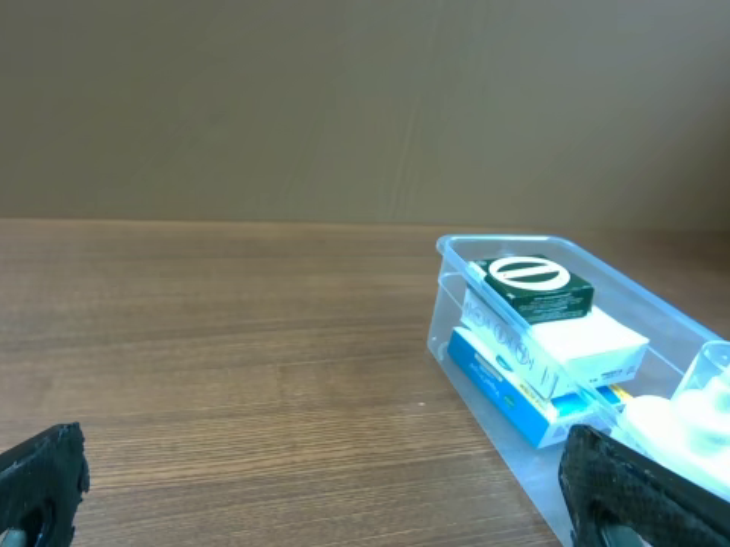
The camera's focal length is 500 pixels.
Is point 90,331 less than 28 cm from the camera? no
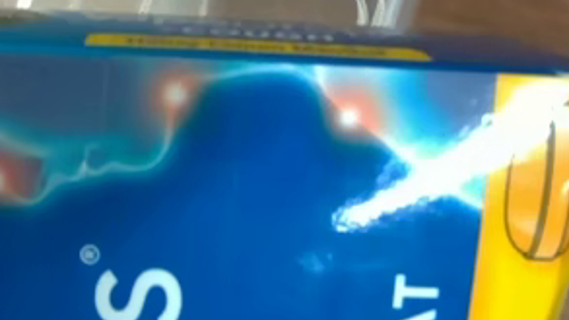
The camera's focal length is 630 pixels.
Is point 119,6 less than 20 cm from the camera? no
